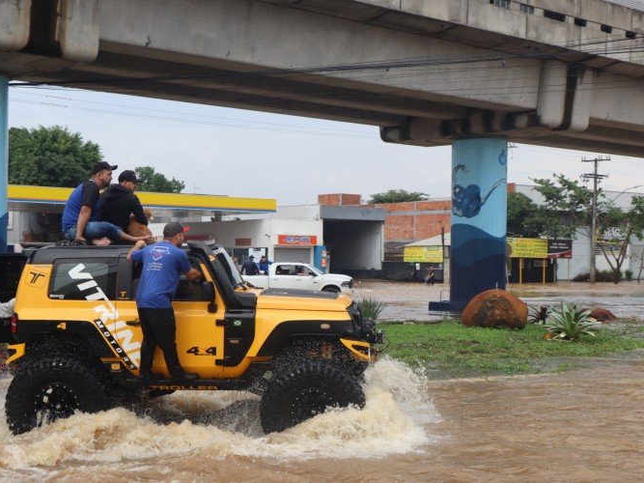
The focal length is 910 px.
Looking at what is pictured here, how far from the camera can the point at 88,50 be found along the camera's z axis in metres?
15.2

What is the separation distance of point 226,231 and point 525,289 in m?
18.0

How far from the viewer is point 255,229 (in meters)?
52.7

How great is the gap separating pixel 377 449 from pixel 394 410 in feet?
2.15

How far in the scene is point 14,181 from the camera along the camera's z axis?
6182cm

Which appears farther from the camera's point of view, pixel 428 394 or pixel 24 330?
pixel 428 394

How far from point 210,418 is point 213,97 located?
13927 mm

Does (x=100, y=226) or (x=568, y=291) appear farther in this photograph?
(x=568, y=291)

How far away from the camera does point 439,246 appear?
5771 cm

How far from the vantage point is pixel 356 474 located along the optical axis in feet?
24.9

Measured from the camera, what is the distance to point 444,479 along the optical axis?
25.0 ft

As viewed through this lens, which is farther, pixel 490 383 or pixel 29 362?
pixel 490 383

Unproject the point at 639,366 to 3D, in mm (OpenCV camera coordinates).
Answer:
(5048, 1987, 14552)

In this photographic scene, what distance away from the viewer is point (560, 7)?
72.8 feet

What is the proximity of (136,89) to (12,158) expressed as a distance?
45386 millimetres

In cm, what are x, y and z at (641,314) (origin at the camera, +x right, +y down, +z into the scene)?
(944, 215, 2706)

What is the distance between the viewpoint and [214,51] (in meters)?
17.3

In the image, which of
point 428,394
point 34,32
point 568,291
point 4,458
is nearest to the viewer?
point 4,458

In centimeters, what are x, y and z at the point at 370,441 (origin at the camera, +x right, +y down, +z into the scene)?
(44, 183, 834)

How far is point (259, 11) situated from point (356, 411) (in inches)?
449

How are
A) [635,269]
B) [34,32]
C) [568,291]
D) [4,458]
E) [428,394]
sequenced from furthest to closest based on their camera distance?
[635,269] → [568,291] → [34,32] → [428,394] → [4,458]

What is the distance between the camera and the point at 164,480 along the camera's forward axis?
750 centimetres

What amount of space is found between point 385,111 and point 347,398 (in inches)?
658
